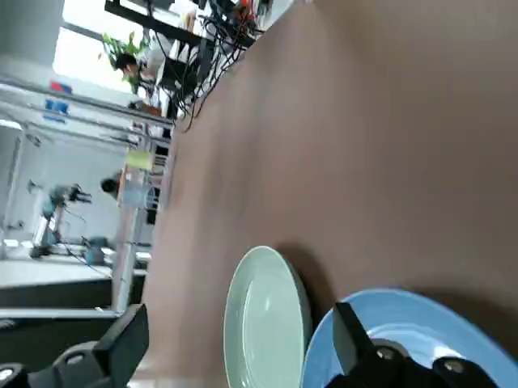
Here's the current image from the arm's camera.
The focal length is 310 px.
Which of the two, the blue plate located at (401,317) or the green plate located at (267,331), is closer to the fingers of the gripper? -> the blue plate
